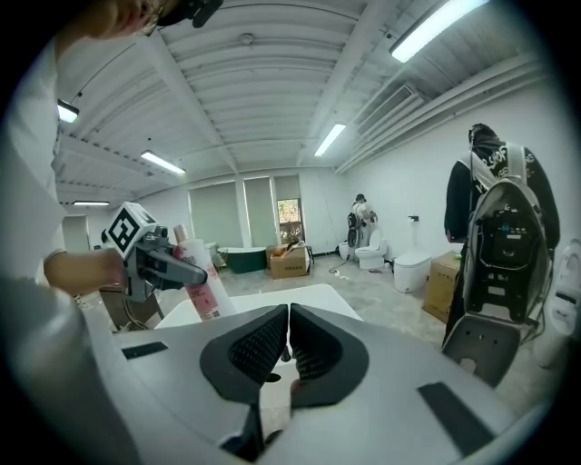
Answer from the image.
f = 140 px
| point (195, 243) to point (241, 199) dist (m) | 3.91 |
| point (339, 230) depth (m) | 4.25 |
| more distant of point (195, 243) / point (223, 230) | point (223, 230) |
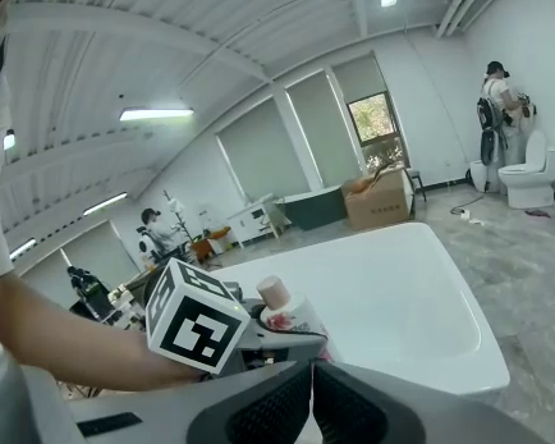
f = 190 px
| point (313, 147) to point (452, 233) dist (m) | 2.81 |
| point (434, 325) depth (m) | 0.33 |
| more distant of point (452, 233) / point (317, 178) | point (317, 178) |
